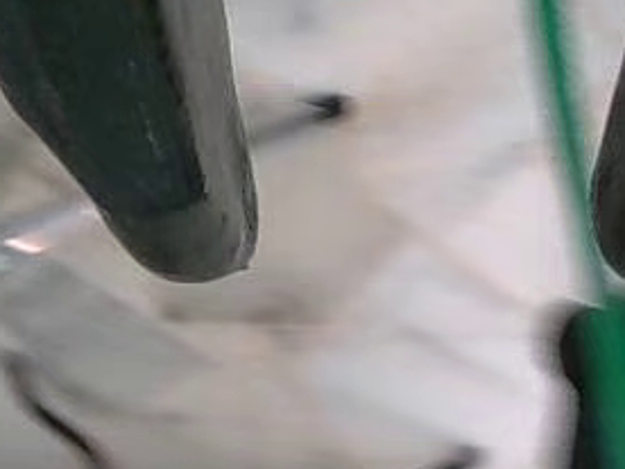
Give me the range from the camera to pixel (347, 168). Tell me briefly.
About 896 mm from the camera.
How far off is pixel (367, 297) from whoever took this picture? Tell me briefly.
Depth: 938 mm.
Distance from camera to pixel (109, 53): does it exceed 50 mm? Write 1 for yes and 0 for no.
1
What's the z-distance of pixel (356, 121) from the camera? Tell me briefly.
Estimated at 879 mm.
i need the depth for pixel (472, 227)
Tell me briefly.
About 883 mm from the camera.
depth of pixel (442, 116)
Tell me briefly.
About 856 mm from the camera.
